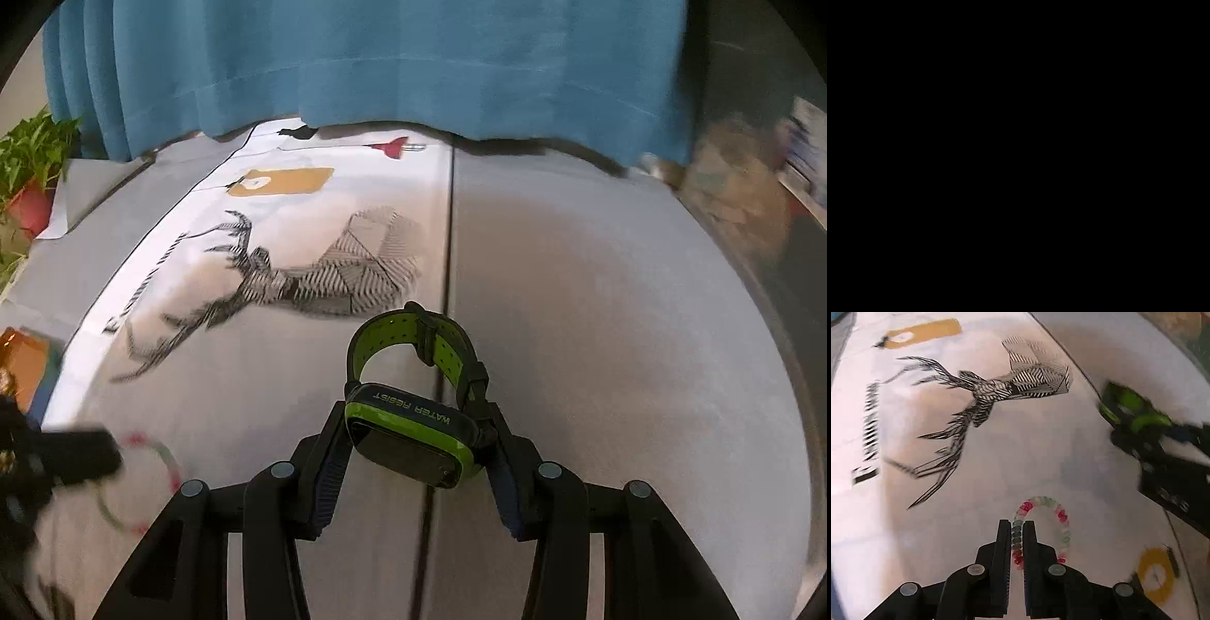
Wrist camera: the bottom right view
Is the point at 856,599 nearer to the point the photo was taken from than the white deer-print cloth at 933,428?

yes

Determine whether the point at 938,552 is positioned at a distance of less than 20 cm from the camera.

yes

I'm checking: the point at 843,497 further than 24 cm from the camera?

no

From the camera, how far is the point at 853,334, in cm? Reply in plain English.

The camera is separated from the point at 853,334 by 24.1 cm.

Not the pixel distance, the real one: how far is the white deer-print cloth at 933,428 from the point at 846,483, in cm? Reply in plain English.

The point at 846,483 lies at a distance from the white deer-print cloth at 933,428 of about 9.6 cm.

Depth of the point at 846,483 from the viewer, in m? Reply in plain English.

The point at 846,483 has a depth from the camera of 0.146 m.

